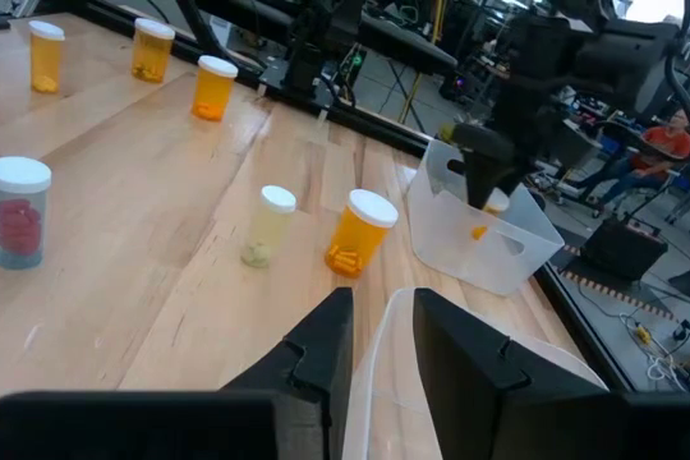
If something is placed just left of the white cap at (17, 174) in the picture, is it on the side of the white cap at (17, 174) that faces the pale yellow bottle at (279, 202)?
no

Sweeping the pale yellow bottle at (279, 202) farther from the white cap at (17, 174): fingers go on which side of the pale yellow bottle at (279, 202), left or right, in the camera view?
left

